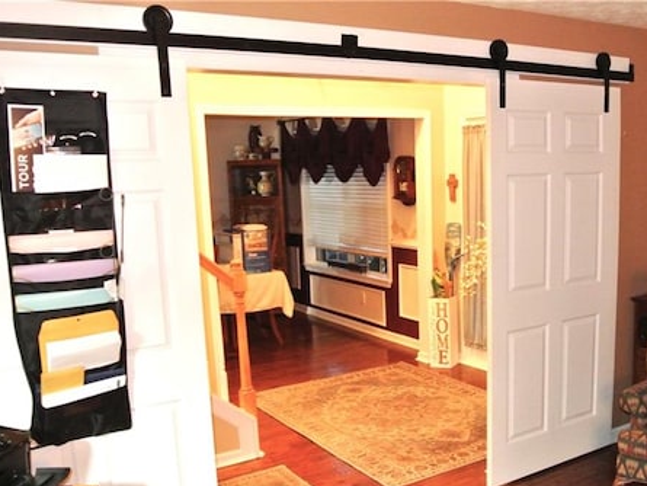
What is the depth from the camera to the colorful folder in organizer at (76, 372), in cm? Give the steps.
Edge pixels: (78, 315), (78, 387)
Physical size parallel to the image plane: about 24.6 cm
Apparent size = 387 - 315 = 72 px
Focal length: about 730 px
Distance = focal length * physical size / apparent size = 730 * 24.6 / 72 = 249.4 cm
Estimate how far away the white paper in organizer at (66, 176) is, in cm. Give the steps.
Edge pixels: (32, 172), (108, 172)
Physical size parallel to the image plane: about 25.2 cm
Apparent size = 108 - 32 = 76 px
Distance = focal length * physical size / apparent size = 730 * 25.2 / 76 = 242.1 cm
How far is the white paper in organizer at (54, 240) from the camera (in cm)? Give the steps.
Edge pixels: (7, 243), (113, 240)
Physical size parallel to the image plane: about 35.5 cm
Apparent size = sqrt((113 - 7)^2 + (243 - 240)^2) = 106 px
Distance = focal length * physical size / apparent size = 730 * 35.5 / 106 = 244.5 cm
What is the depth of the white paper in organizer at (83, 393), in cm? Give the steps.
Edge pixels: (41, 403), (126, 381)
Physical size parallel to the image plane: about 30.5 cm
Apparent size = sqrt((126 - 41)^2 + (403 - 381)^2) = 88 px
Distance = focal length * physical size / apparent size = 730 * 30.5 / 88 = 253.0 cm
